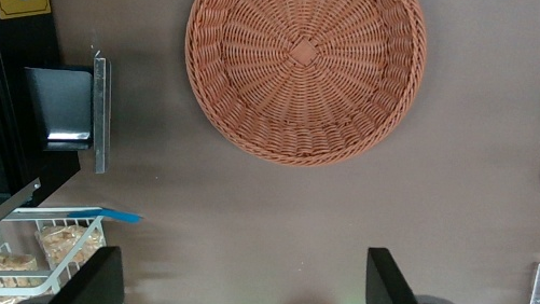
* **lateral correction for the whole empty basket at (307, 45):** right by 0.052 m
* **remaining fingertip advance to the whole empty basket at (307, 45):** 0.403 m
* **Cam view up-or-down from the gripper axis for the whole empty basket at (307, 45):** up
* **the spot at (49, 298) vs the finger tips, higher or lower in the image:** lower
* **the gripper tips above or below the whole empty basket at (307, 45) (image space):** below
